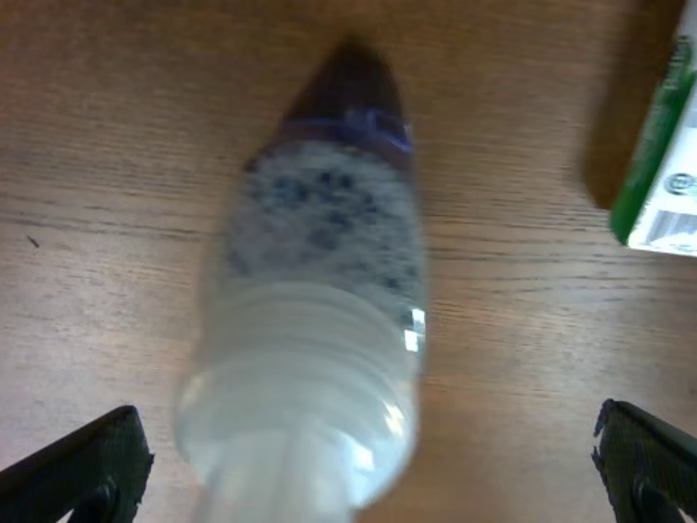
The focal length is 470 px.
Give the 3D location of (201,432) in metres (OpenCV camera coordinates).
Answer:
(-0.022, 0.026, 0.072)

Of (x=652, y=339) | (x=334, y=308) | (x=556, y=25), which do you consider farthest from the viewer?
(x=652, y=339)

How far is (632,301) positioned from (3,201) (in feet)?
0.909

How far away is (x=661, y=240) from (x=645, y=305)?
0.060 m

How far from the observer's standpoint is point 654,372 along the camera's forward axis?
227mm

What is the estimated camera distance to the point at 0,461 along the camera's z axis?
0.991ft

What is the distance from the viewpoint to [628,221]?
16.4 centimetres

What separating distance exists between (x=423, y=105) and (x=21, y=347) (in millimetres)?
233

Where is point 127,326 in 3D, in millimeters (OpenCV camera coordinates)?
(-108, 31, 236)

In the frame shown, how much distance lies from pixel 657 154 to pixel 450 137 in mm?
70

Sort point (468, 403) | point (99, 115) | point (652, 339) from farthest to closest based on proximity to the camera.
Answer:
point (468, 403), point (652, 339), point (99, 115)

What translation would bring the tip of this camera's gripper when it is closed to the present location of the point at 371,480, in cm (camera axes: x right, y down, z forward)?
(-0.1, 0.1, -2.1)

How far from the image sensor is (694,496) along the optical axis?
0.214ft

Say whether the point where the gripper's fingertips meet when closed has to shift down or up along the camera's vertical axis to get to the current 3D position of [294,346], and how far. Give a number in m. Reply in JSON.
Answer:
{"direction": "up", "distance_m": 0.021}

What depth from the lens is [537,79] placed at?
162 mm

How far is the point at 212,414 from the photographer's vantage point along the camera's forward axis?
0.071 m

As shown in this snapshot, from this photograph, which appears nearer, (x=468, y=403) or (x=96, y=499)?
(x=96, y=499)

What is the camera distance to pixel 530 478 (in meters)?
0.278

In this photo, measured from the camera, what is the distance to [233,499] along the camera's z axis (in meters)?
0.062

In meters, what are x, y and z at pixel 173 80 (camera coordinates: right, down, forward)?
(-0.063, -0.065, 0.173)

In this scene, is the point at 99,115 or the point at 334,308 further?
the point at 99,115

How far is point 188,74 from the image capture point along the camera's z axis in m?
0.171

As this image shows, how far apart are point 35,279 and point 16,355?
0.180 feet

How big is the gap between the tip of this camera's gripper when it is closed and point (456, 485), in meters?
0.227

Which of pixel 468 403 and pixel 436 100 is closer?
pixel 436 100

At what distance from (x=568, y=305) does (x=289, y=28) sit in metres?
0.164

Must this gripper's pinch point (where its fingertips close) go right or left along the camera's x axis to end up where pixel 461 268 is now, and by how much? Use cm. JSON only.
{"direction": "right", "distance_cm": 4.5}
